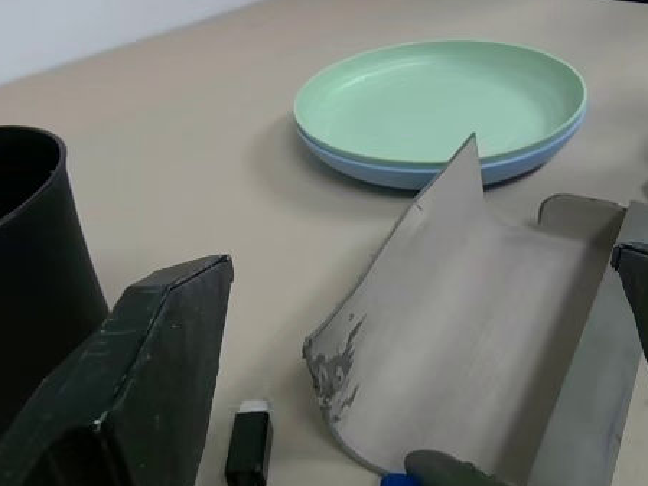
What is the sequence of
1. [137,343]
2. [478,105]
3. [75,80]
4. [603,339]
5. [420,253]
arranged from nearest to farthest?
[137,343] → [603,339] → [420,253] → [478,105] → [75,80]

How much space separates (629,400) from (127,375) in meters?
0.171

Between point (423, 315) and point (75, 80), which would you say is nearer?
point (423, 315)

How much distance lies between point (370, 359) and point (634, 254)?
124 millimetres

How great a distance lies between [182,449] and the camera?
0.079 metres

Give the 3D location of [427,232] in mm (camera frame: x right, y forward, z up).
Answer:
(42, 230, 4)

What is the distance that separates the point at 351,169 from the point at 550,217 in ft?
0.373

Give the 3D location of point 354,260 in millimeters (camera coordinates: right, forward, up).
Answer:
(15, 278, -8)

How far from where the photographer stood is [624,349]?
19.2 centimetres

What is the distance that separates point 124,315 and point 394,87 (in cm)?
37.2

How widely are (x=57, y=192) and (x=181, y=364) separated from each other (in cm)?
9.4

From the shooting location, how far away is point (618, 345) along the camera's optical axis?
19.2 centimetres

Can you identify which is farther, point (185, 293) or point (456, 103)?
point (456, 103)

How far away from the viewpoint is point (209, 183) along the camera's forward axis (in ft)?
1.160

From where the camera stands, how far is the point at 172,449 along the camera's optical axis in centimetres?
7.5

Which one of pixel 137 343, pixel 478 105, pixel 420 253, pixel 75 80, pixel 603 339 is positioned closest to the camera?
pixel 137 343

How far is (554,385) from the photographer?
20.3cm

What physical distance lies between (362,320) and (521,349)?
69 mm

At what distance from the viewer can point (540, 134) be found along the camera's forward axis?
0.338 metres

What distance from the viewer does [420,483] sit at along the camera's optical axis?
176 millimetres

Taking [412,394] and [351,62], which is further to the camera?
[351,62]

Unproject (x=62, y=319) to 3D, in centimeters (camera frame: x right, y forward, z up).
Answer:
(-7.1, 16.1, -2.1)

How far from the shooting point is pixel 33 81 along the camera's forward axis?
0.545 meters
